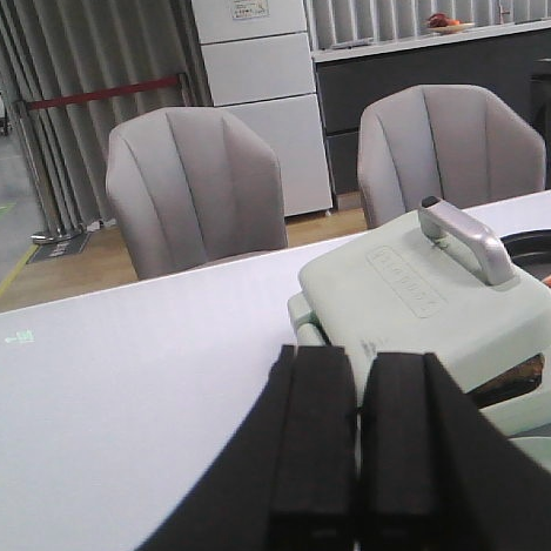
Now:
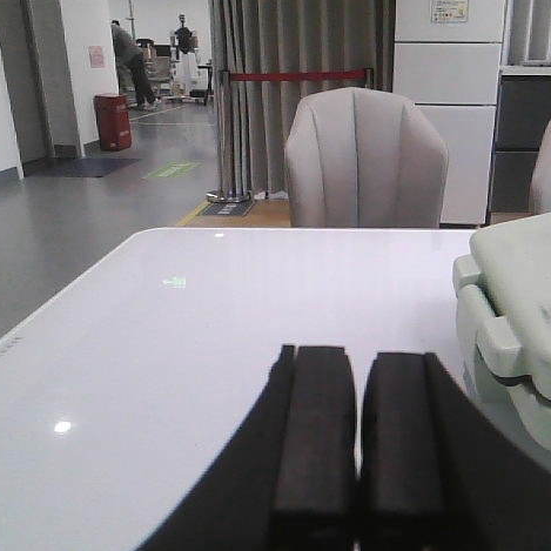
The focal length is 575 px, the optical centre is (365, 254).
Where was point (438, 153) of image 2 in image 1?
[268, 159]
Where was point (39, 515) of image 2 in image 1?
out of view
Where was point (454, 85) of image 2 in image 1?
[271, 79]
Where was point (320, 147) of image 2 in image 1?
[144, 177]
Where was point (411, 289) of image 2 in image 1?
[259, 325]
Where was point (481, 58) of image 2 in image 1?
[290, 49]
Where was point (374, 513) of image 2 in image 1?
on the gripper
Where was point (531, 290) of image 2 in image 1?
[353, 325]
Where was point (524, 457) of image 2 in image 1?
on the gripper
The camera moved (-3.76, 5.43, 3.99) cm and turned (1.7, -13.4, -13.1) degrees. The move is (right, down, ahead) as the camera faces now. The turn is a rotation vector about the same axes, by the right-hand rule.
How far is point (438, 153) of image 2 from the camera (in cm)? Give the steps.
In image 1: (268, 159)
Lens distortion: small
Without the rotation = (268, 159) rotated by (-1.7, 13.4, 13.1) degrees = (424, 173)
Disparity in y = 173 - 153 = 20 px
Pixels from centre = 173 - 254 = -81 px
Depth = (focal length * move down - pixels from centre * move ahead) / disparity = (575 * 5.43 - (-81) * 3.99) / 20 = (3122.25 - (-323.19)) / 20 = 3445.44 / 20 = 172.3 cm
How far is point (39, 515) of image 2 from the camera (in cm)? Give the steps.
In image 1: out of view, so can't triangulate
Depth: about 35.1 cm
